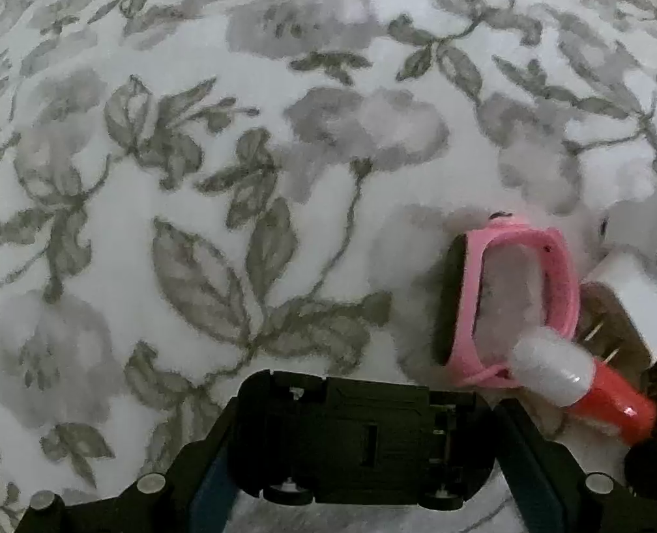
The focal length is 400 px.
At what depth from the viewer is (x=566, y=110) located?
16.1cm

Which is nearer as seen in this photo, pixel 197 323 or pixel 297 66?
pixel 197 323

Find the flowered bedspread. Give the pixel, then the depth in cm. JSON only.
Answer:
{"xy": [176, 146], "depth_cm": 15.4}

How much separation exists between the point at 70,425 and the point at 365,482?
0.11 m

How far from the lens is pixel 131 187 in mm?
148

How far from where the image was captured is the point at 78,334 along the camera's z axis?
0.429 ft

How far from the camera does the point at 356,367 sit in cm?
12.7

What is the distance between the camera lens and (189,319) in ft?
0.43

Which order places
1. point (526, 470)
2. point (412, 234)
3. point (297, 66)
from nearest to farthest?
point (526, 470), point (412, 234), point (297, 66)

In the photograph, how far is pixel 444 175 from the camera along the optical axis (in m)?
0.15

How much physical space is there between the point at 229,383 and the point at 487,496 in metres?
0.10

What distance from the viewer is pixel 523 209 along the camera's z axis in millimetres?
145

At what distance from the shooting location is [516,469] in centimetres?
8.4

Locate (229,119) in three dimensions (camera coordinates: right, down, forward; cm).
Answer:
(-4.2, -6.2, 15.7)

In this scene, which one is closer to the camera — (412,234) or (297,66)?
(412,234)

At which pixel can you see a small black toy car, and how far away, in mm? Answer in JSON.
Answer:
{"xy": [373, 439], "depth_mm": 99}

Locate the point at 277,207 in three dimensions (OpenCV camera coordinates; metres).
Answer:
(-0.019, -0.022, 0.144)

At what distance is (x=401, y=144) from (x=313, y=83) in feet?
0.16

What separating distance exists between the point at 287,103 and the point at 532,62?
12.8 centimetres
